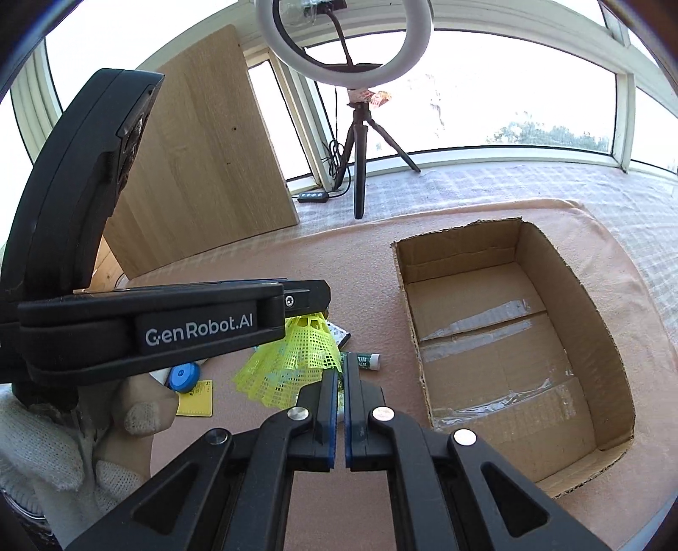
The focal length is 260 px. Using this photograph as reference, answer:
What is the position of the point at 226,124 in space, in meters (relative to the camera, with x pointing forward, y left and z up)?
(0.343, 0.192, 0.286)

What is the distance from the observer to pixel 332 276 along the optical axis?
0.35 meters

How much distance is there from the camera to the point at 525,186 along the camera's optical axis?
377 mm

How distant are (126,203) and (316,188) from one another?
458mm

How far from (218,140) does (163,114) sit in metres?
0.14

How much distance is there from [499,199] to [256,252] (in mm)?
435

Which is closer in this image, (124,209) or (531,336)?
(531,336)

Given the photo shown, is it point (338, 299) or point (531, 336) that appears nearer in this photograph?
point (531, 336)

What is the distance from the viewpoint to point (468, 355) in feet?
0.73

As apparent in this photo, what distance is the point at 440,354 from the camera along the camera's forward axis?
232mm

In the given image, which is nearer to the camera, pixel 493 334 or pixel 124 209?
pixel 493 334

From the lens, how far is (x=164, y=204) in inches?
17.18

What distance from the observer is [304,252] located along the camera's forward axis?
397mm

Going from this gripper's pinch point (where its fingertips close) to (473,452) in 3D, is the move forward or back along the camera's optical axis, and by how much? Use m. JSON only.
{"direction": "back", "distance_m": 0.072}

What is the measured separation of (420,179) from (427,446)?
50.0 cm

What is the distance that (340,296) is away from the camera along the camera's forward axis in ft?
1.05

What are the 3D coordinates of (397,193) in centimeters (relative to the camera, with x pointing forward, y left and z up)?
(44.9, -10.5, 18.4)

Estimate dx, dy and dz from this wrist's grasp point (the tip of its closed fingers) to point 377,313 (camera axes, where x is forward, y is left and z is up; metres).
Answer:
(0.161, -0.041, 0.015)

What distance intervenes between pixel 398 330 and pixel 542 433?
18.2cm

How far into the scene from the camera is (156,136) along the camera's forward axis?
341mm

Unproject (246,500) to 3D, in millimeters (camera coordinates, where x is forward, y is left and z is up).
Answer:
(42, 21, -46)

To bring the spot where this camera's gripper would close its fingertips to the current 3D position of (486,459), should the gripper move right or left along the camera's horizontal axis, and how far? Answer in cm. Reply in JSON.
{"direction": "right", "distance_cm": 3.9}

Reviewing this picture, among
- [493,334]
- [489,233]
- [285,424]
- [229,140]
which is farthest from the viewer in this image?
[229,140]

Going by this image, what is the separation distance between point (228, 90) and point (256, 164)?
0.487 ft

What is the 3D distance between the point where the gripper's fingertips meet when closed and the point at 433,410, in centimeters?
12.6

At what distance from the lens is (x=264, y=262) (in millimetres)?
409

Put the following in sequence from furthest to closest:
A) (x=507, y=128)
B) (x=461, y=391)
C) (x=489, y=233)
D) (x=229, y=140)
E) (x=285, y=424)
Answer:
(x=507, y=128), (x=229, y=140), (x=489, y=233), (x=461, y=391), (x=285, y=424)
